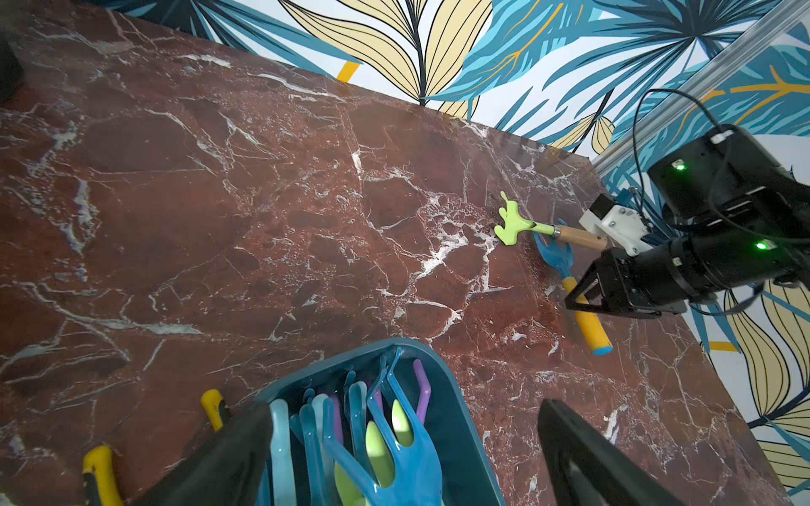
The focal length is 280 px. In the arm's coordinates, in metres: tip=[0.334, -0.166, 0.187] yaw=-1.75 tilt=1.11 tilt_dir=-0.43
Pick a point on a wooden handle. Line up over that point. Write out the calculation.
Wooden handle: pixel (575, 236)
Spot straight below the gripper: (329, 431)
Offset right in the picture ≈ 0.313 m
Offset up in the picture ≈ 0.228 m
Picture right, in the arm's axes = (cos(yaw), sin(yaw)) = (cos(-1.75), sin(-1.75)) = (-0.178, -0.984)
Picture up, in the arm's axes = (-sin(yaw), cos(yaw)) = (0.984, -0.178)
Move = offset right × picture right + offset up × picture up = 0.313 × (-0.178, -0.984) + 0.228 × (0.984, -0.178) = (0.169, -0.349) m
Goal = tip + move = (0.334, -0.166) + (0.169, -0.349) = (0.503, -0.515) m
Length of the move = √(0.169² + (-0.349)²) = 0.388 m
Lined up to begin with (within 0.02 m)? 0.388 ≥ 0.02, so no
